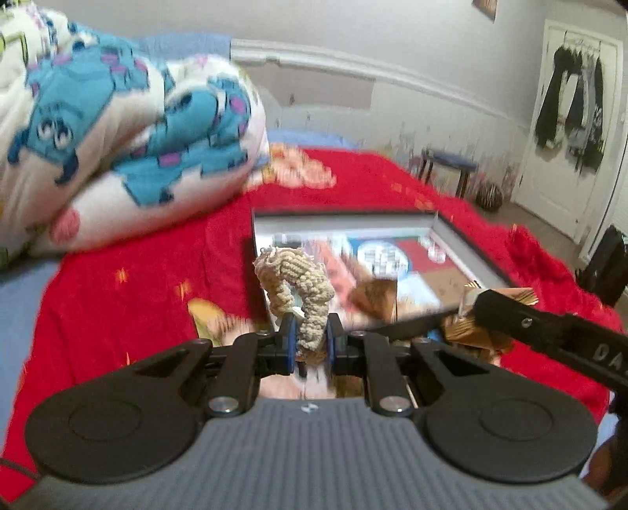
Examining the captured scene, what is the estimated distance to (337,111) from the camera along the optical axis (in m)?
1.295

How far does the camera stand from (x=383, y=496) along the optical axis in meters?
0.034

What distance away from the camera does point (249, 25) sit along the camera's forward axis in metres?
0.912

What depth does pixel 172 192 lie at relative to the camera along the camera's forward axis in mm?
377

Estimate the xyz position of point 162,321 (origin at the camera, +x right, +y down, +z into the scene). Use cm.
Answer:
(-14.8, 7.3, 26.2)

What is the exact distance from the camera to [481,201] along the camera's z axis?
2.104 m

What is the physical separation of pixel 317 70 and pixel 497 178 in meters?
2.009

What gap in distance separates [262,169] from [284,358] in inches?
23.49

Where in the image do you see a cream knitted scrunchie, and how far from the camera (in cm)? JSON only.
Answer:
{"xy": [295, 283], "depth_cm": 14.9}

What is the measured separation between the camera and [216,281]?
0.327 m

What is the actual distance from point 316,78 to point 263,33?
12.92 inches

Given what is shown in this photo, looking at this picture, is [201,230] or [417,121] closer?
[201,230]

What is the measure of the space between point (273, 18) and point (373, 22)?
512 mm

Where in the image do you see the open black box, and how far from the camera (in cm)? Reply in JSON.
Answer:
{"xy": [464, 242], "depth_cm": 42.0}

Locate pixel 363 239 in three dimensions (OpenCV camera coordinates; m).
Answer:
(0.079, -0.015, 0.430)

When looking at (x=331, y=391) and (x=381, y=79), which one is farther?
(x=381, y=79)

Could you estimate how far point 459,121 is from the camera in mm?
1665

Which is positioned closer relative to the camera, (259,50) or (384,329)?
(384,329)

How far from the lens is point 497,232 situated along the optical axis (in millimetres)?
518
